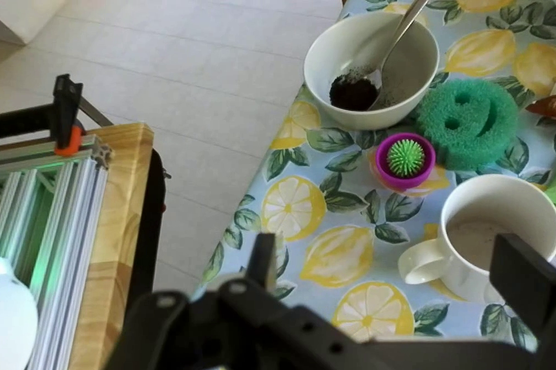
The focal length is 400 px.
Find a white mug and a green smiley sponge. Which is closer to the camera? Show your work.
White mug: pixel (452, 265), depth ≈ 33.5 cm
Green smiley sponge: pixel (468, 124), depth ≈ 40.8 cm
Depths: 33.5 < 40.8
Closer: white mug
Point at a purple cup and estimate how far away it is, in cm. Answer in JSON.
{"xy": [379, 165], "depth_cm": 42.2}
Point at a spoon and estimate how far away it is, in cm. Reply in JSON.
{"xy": [400, 32], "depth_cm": 45.1}
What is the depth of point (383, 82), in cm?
47.4
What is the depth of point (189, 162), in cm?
149.1
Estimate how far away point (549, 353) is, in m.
0.081
